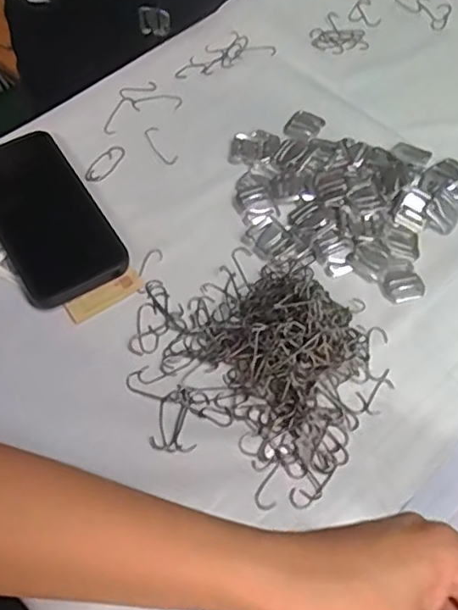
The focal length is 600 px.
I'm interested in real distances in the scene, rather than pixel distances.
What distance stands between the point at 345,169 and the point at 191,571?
0.365m

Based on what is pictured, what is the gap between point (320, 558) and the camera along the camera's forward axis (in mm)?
251

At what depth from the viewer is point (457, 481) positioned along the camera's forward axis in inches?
15.64

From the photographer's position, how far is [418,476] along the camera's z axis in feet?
1.306

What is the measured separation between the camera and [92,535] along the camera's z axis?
26.3 cm

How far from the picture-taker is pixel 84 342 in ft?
1.432

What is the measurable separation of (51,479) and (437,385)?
275 mm

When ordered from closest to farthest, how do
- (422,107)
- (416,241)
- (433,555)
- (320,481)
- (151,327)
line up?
(433,555) → (320,481) → (151,327) → (416,241) → (422,107)

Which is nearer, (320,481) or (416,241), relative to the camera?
(320,481)

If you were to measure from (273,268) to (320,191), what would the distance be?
8.7 cm

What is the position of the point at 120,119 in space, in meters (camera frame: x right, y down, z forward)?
(-0.104, -0.177, 0.559)

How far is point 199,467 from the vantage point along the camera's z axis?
15.57 inches

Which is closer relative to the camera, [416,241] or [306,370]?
[306,370]

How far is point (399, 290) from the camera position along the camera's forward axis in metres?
0.466

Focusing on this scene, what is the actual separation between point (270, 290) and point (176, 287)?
0.072m

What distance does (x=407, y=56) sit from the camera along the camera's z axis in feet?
2.031

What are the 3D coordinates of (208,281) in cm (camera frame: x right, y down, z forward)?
(-1.6, -1.8, 46.5)

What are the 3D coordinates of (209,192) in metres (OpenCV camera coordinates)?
(-0.017, -0.097, 0.512)

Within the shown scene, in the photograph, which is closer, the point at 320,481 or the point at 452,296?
the point at 320,481

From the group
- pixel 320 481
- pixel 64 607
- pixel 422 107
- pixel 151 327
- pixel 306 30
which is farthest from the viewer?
pixel 306 30

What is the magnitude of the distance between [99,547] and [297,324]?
0.663 feet

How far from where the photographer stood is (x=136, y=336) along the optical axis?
17.27 inches

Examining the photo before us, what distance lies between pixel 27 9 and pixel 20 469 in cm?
57.3
